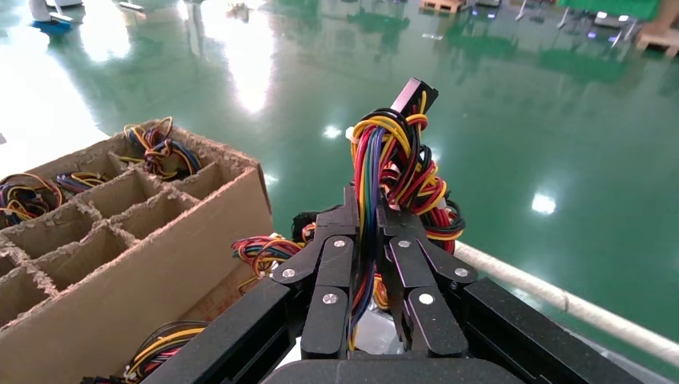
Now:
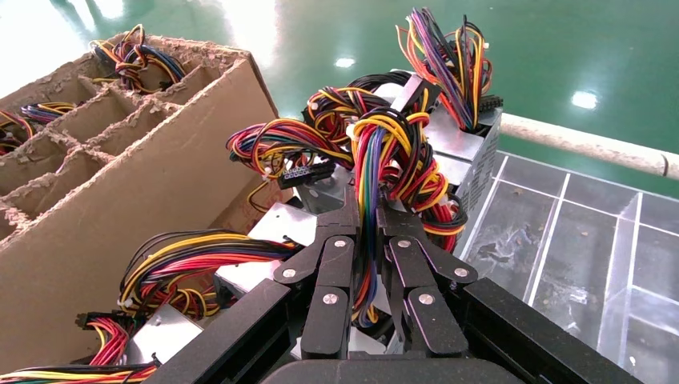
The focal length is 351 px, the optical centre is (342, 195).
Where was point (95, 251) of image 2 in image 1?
[104, 319]
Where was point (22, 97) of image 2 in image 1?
[58, 165]
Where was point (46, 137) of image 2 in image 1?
[74, 206]
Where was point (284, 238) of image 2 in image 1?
hidden
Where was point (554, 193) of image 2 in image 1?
hidden
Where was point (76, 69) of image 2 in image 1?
[108, 146]
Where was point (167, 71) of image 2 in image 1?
[186, 162]
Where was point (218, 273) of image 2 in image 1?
hidden
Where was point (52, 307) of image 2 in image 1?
[56, 366]
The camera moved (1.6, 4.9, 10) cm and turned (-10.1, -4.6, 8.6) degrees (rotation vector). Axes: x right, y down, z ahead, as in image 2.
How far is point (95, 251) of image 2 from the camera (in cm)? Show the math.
Same point in image 1: (104, 319)
Lens distortion: small
Without the rotation = (104, 319) rotated by (10.1, 4.6, -8.6) degrees = (168, 277)
Disparity in x = 168 - 95 = 73 px
Pixels from centre = 168 - 342 = -174 px
Depth = (focal length × move right - pixels from centre × move ahead) / disparity = (351 × 1.6 - (-174) × 10) / 73 = (561.6 - (-1740)) / 73 = 2301.6 / 73 = 31.5 cm
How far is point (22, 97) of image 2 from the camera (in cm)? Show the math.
Same point in image 1: (58, 165)
Lens distortion: small
Without the rotation = (58, 165) rotated by (10.1, 4.6, -8.6) degrees = (91, 145)
Disparity in x = 91 - 22 = 69 px
Pixels from centre = 91 - 342 = -251 px
Depth = (focal length × move right - pixels from centre × move ahead) / disparity = (351 × 1.6 - (-251) × 10) / 69 = (561.6 - (-2510)) / 69 = 3071.6 / 69 = 44.5 cm
